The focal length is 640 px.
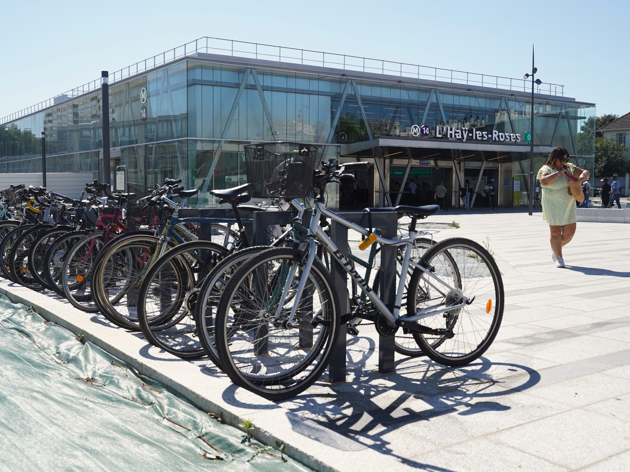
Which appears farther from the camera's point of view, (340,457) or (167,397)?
(167,397)

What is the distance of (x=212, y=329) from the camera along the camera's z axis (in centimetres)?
391

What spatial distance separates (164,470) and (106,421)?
2.29 ft

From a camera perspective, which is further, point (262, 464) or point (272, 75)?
point (272, 75)

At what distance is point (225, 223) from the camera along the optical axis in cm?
547

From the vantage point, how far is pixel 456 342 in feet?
15.5

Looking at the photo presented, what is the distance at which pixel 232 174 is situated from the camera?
28391mm

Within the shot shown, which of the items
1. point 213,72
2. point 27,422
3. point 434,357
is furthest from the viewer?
point 213,72

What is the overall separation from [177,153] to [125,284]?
78.4 ft

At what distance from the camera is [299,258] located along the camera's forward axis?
358 centimetres

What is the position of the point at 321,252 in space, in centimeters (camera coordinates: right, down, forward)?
(4, 10, 380)

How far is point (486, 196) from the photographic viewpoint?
38826 mm

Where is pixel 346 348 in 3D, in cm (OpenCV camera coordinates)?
(24, 85, 484)

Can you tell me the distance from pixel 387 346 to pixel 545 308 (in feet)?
9.40

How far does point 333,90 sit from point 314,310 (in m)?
29.1

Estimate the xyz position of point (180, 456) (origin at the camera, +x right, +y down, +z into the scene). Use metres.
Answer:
(-0.60, 0.98, 2.85)

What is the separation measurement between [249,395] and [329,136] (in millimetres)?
29177

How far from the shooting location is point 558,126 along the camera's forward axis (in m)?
40.7

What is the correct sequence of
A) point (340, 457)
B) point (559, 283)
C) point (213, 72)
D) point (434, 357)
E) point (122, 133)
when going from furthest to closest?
point (122, 133), point (213, 72), point (559, 283), point (434, 357), point (340, 457)

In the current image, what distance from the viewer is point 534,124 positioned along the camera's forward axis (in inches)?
1566

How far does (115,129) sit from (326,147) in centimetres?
1155

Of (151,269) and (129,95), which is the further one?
(129,95)

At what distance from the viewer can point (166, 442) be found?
9.85 feet
